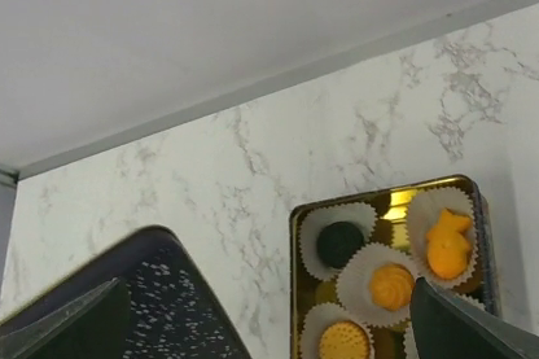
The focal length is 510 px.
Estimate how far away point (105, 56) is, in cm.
57.8
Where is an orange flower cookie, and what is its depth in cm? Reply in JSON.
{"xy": [447, 252], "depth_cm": 41.9}
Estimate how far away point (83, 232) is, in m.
0.741
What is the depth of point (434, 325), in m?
0.130
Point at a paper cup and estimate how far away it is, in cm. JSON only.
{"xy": [360, 215], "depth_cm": 47.4}
